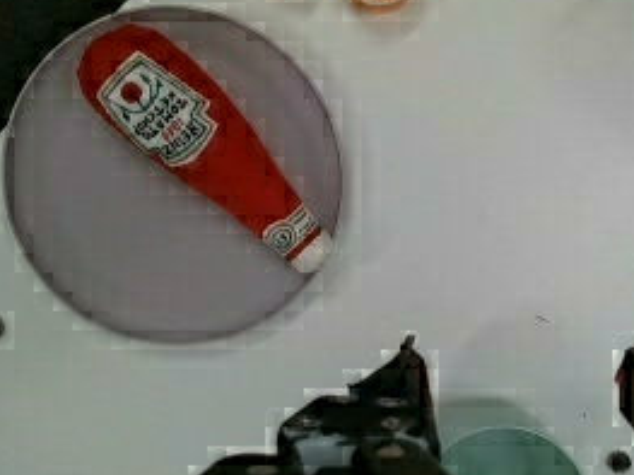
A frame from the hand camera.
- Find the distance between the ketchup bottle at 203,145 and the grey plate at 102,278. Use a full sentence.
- The grey plate at 102,278 lies at a distance from the ketchup bottle at 203,145 of about 12.5 cm.
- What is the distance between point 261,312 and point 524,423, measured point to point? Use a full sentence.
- Between point 261,312 and point 524,423, the distance is 20.1 cm.
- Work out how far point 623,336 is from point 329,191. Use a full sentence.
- Point 329,191 lies at a distance from point 623,336 of about 22.9 cm.
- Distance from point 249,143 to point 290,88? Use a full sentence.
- The distance of point 290,88 from point 249,143 is about 5.3 cm.
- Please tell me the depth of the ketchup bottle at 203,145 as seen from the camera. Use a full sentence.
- As far as I can tell, the ketchup bottle at 203,145 is 49.2 cm from the camera.
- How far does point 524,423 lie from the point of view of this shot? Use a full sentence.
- Point 524,423 appears at a camera distance of 51.3 cm.
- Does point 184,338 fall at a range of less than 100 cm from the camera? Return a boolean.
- true
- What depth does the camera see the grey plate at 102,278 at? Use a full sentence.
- The distance between the lens and the grey plate at 102,278 is 53.7 cm.
